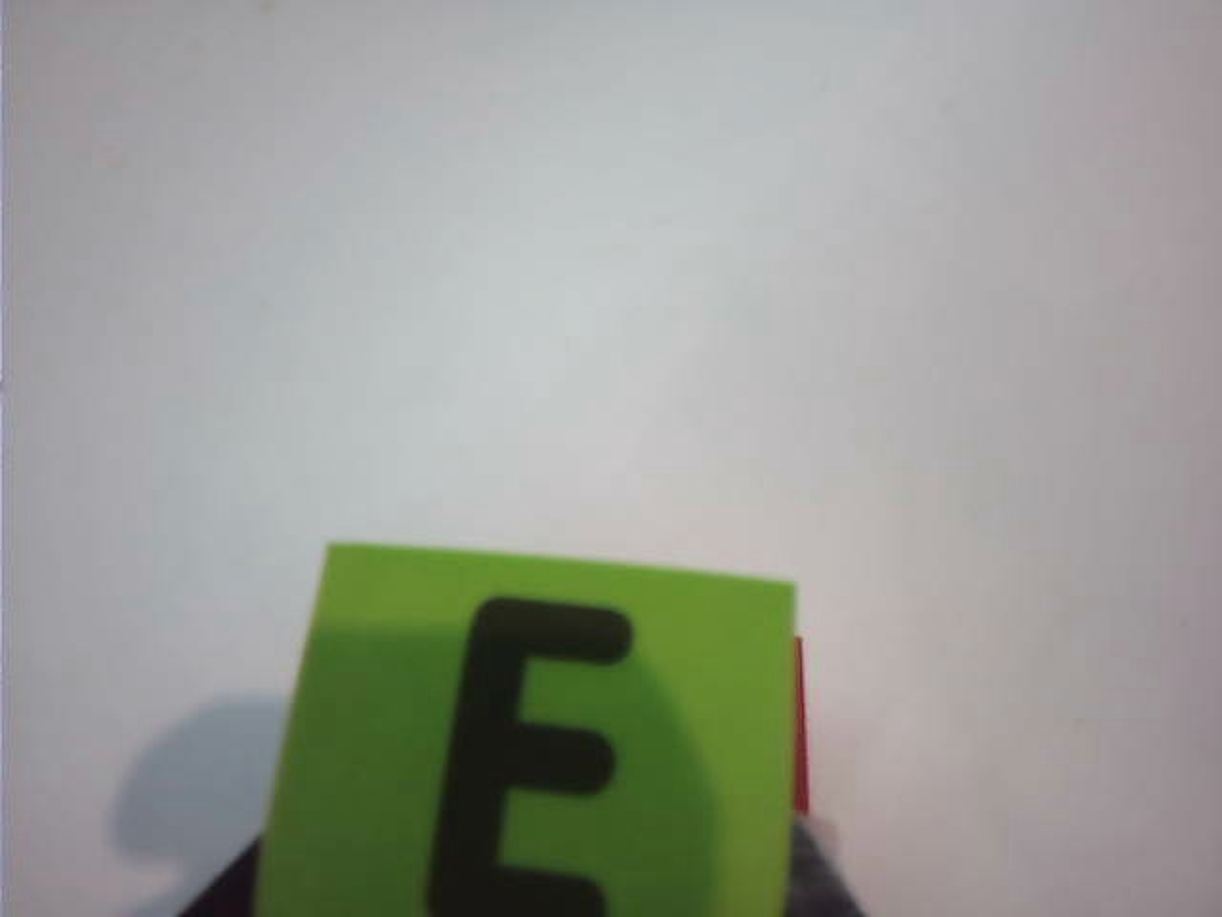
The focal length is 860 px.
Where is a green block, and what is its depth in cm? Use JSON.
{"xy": [537, 747], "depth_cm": 8.3}
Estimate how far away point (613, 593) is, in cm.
9.0
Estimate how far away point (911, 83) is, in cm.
23.9
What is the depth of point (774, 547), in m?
0.196
